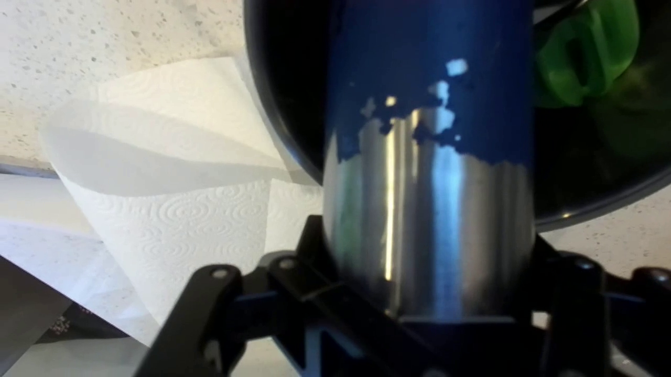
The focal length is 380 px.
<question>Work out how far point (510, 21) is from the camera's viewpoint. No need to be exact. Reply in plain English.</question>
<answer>About 113 millimetres from the camera.</answer>
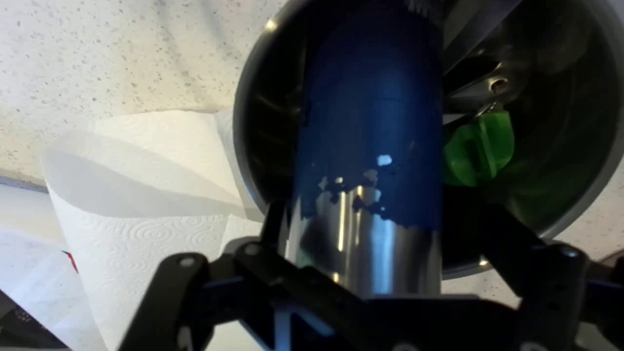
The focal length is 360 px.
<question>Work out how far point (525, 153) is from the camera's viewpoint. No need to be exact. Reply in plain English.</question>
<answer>About 209 millimetres from the camera.</answer>
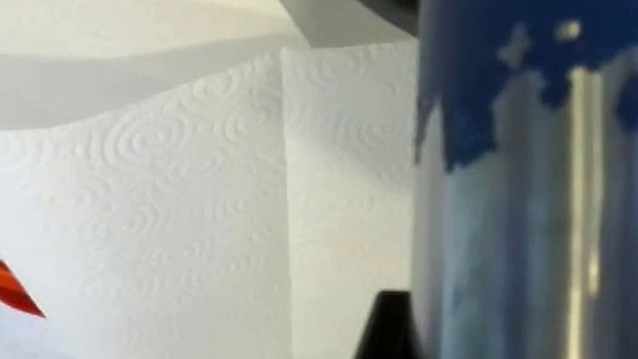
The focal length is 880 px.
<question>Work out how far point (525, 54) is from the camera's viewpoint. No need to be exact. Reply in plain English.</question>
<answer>About 116 millimetres from the camera.</answer>
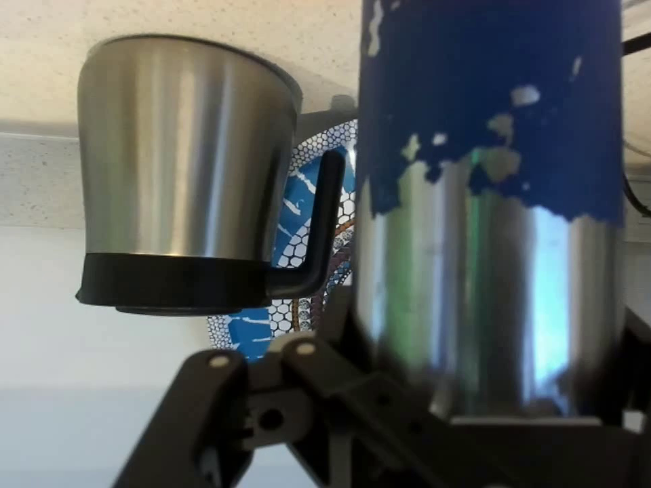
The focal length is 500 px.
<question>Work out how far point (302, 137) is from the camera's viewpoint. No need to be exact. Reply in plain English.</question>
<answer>About 484 millimetres from the camera.</answer>
